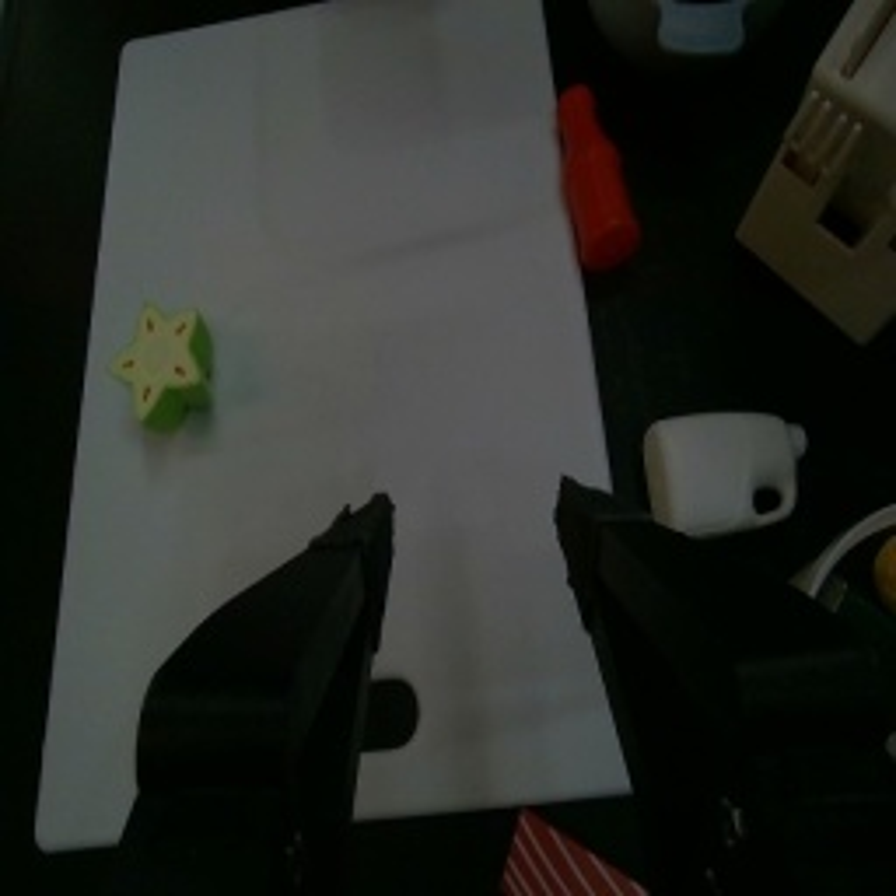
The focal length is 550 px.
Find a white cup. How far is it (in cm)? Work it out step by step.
Position in the image: (719, 456)
Edges: (645, 476), (796, 476)
Apparent size = 796 - 645 = 151 px
True size ≈ 6.4 cm
Depth = focal length · true size / apparent size = 550 · 6.4 / 151 = 23.3 cm
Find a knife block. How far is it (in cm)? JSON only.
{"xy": [834, 194], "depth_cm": 24.6}
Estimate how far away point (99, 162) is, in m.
0.358
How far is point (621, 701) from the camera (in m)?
0.098
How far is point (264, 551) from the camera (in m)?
0.268
